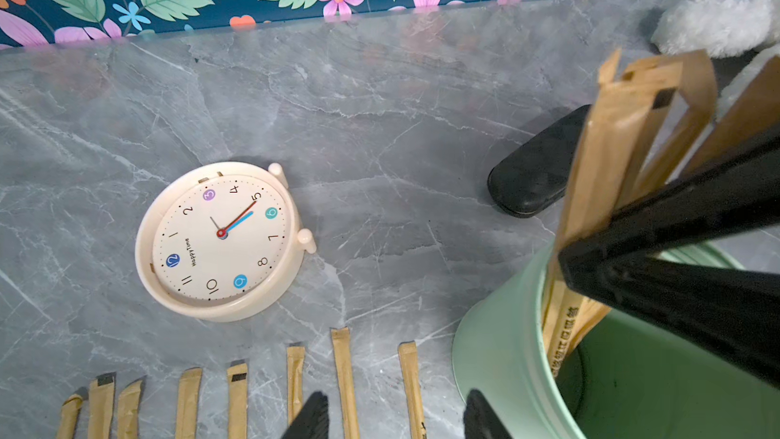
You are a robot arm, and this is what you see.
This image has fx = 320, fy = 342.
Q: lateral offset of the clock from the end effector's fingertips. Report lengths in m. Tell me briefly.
Roughly 0.145 metres to the left.
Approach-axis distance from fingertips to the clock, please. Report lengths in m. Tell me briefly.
Roughly 0.168 metres.
